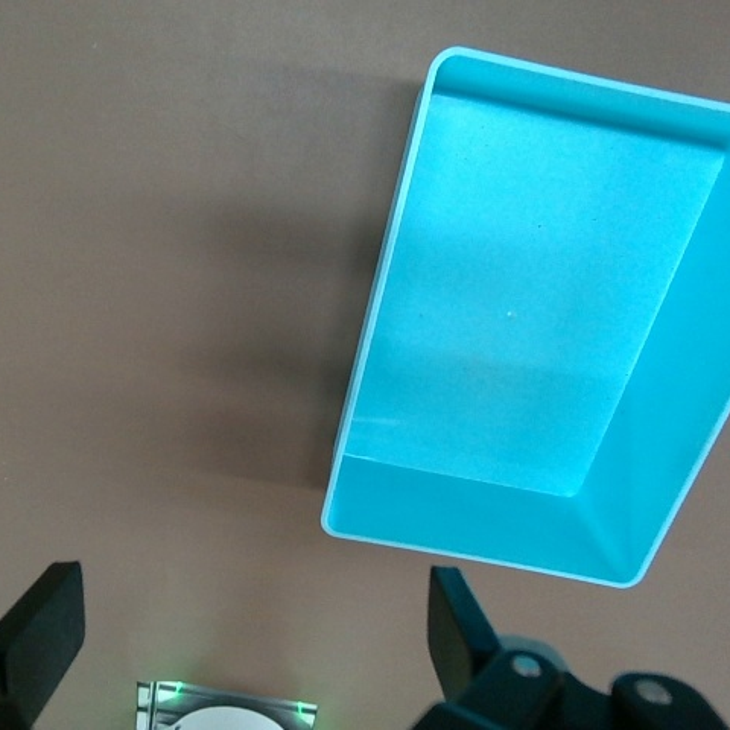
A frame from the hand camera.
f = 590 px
> If the gripper were to line up with the blue box at pixel 578,289, would it shift left or right?
Right
> how far forward along the gripper's pointing direction is the blue box at pixel 578,289 relative to the finger tips
About 30.1 centimeters
> Q: Based on the wrist camera image, which vertical direction must the end effector shift to point directly at the blue box at pixel 578,289?
Up
